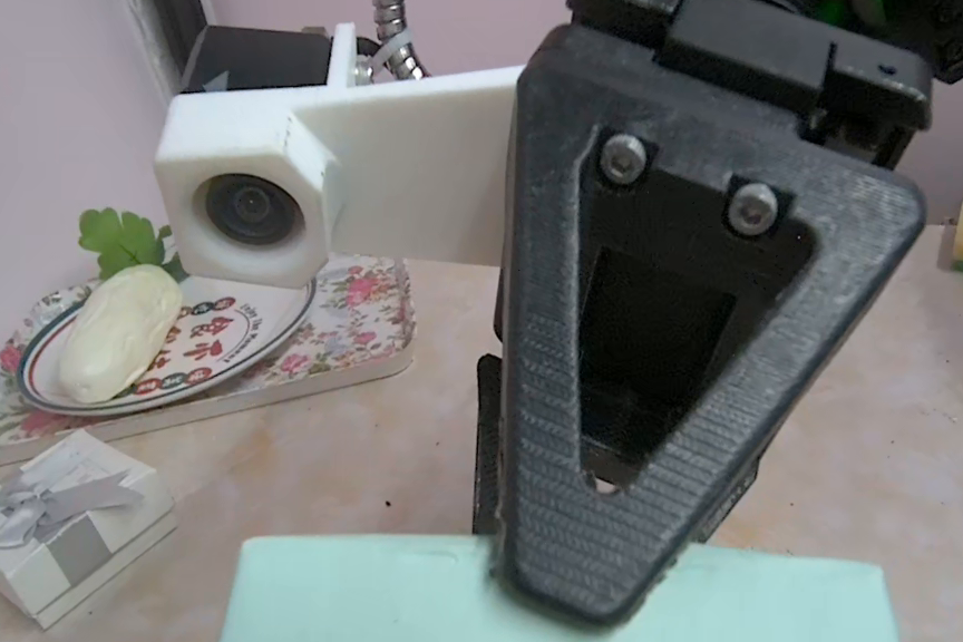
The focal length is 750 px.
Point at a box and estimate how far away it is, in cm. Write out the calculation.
Pixel: (60, 523)
Opposite edges: (22, 467), (109, 579)
Span in pixels = √((109 - 22)² + (579 - 467)²) = 142 px
Real span ≈ 7.1 cm
Depth = focal length · real span / span in pixels = 750 · 7.1 / 142 = 37.5 cm
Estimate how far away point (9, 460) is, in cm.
45.5
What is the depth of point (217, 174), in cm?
14.4
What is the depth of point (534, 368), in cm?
9.5
